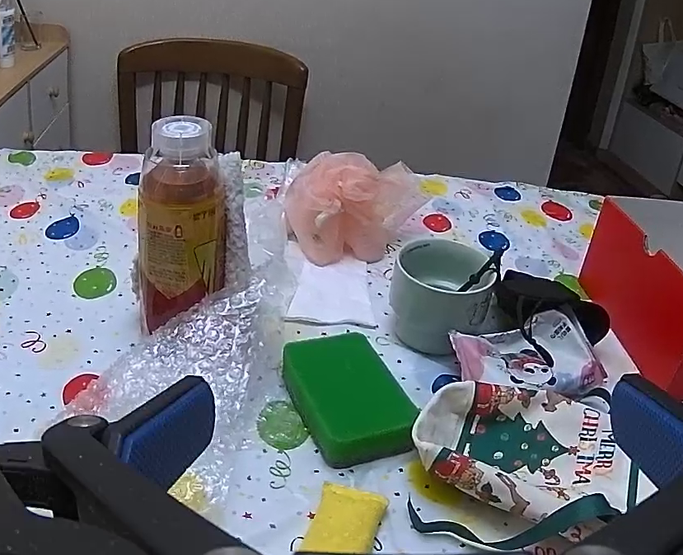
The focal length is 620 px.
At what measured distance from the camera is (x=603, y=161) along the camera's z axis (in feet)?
10.05

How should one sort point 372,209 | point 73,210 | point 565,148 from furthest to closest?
point 565,148, point 73,210, point 372,209

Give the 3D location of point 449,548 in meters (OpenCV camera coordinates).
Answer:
(0.062, 0.167, 0.349)

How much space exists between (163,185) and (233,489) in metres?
0.20

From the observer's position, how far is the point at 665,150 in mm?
2618

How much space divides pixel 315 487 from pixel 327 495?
1.9 centimetres

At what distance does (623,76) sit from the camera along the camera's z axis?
2.87 metres

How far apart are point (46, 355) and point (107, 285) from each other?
0.346 ft

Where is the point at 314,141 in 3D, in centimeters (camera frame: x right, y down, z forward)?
(-6.8, -32.4, 145.5)

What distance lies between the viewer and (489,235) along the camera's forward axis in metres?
0.70

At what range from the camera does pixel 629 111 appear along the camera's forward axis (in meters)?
2.88

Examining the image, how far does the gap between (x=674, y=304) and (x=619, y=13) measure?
2.97 m

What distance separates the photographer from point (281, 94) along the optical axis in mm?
1315

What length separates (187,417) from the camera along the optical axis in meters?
0.12

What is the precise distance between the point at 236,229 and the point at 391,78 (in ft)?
3.46

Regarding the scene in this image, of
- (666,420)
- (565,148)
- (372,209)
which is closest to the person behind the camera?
(666,420)

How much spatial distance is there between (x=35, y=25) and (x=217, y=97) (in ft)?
1.52

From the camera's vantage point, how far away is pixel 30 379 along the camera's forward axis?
1.397 ft

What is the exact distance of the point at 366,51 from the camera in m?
1.35

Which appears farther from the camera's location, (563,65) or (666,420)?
(563,65)

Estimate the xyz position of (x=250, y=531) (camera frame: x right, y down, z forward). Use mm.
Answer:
(-57, 152, 346)

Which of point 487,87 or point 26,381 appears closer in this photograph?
point 26,381

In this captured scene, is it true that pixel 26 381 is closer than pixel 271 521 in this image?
No
